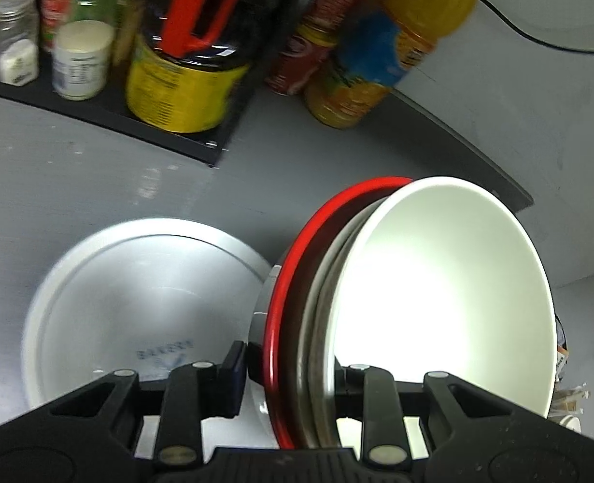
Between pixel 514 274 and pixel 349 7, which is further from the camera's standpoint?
pixel 349 7

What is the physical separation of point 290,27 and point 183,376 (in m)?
0.20

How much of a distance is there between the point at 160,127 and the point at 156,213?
7.3 cm

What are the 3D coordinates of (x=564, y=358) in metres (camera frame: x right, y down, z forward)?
(0.729, 0.303, 0.729)

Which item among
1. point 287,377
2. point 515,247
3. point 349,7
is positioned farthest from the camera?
point 349,7

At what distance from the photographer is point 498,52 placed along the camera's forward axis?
35.9 cm

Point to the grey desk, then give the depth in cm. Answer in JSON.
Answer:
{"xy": [45, 184], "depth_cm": 23.5}

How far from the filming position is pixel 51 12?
0.685ft

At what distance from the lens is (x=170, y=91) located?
239 mm

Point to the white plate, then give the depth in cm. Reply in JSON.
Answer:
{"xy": [132, 300], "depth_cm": 23.1}

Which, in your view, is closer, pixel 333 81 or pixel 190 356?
pixel 190 356

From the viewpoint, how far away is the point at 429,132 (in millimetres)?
490

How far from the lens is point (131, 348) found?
22.2cm

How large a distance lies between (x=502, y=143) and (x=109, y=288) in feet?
1.87

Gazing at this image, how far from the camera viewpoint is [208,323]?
0.25m

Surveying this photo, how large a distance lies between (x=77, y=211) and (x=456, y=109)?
489 millimetres

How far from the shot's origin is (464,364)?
186mm

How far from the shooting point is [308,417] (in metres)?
0.11

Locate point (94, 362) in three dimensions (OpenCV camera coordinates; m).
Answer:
(-0.136, 0.079, 0.202)
